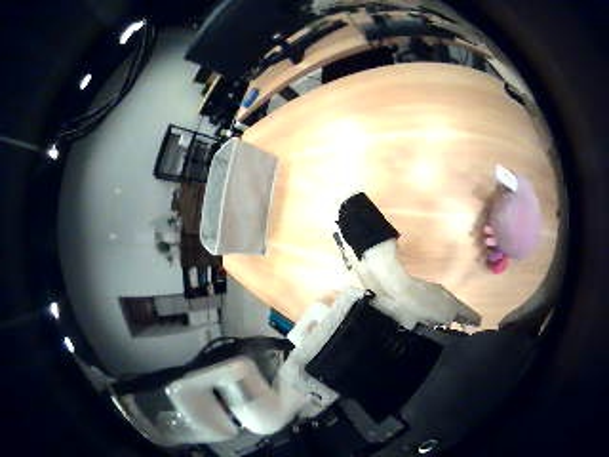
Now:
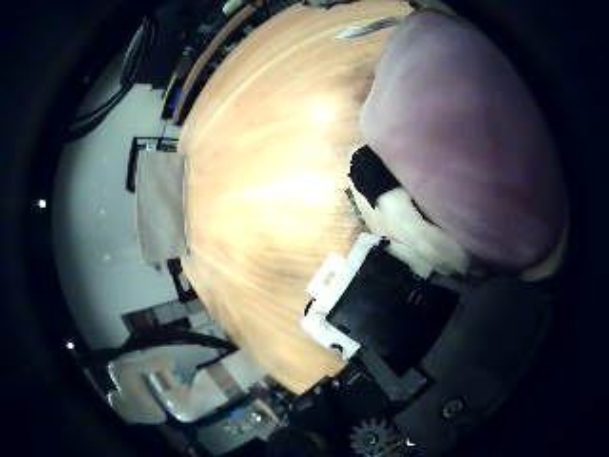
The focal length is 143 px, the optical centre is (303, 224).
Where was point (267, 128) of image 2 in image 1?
[427, 180]
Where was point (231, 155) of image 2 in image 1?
[389, 183]
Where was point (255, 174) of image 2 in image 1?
[418, 203]
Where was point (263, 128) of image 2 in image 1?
[424, 179]
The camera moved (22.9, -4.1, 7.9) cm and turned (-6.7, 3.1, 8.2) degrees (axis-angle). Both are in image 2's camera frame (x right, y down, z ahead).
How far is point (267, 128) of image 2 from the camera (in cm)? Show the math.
Same point in image 1: (427, 180)
Lens distortion: too large to triangulate
Depth by eye: about 11.6 cm
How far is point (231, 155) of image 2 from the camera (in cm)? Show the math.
Same point in image 1: (389, 183)
Lens distortion: too large to triangulate
Depth by eye: about 16.0 cm
